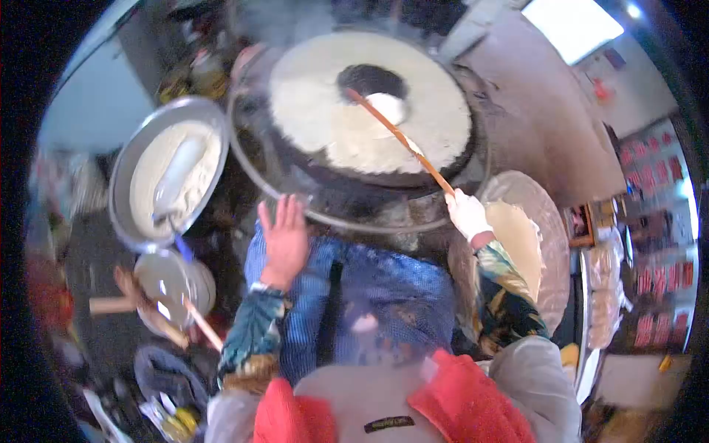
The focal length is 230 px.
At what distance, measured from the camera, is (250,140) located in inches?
16.80

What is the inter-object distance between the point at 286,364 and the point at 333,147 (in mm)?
423

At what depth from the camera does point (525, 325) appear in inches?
10.83

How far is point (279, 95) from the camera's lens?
440mm

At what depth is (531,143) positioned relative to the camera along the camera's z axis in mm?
813

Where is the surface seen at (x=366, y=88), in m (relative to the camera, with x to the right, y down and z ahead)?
(-0.011, -0.377, 0.495)

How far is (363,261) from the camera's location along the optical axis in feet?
2.204

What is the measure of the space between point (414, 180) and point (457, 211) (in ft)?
0.397

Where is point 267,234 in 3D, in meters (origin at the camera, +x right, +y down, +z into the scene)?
(-0.185, -0.003, 0.383)

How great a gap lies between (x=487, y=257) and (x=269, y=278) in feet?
1.303

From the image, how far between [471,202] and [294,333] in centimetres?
45.2

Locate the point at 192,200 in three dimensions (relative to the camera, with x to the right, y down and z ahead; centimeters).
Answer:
(-60.4, -11.9, 59.3)

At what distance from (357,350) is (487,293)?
0.257 m

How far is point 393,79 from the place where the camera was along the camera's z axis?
1.707 feet

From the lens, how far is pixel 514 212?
0.865 meters

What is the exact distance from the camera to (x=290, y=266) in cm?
36.6

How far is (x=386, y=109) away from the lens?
1.627 ft

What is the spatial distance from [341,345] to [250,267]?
0.885 ft
